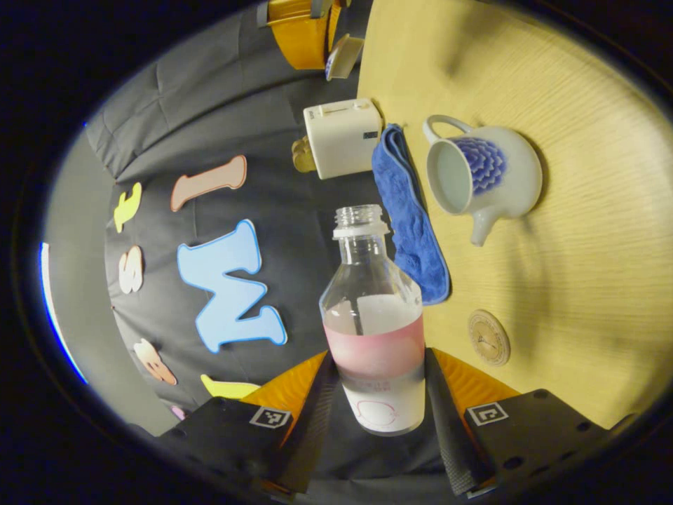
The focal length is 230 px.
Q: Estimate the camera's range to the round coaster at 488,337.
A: 23.1 cm
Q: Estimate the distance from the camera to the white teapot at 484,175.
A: 11.3 cm
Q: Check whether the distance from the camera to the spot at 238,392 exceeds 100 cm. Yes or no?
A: no
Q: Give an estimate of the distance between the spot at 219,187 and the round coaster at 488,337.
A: 85.4 cm
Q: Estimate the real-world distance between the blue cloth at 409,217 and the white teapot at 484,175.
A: 28.3 cm
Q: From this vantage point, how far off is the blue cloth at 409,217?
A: 39.2 cm
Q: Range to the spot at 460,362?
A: 9.6 cm
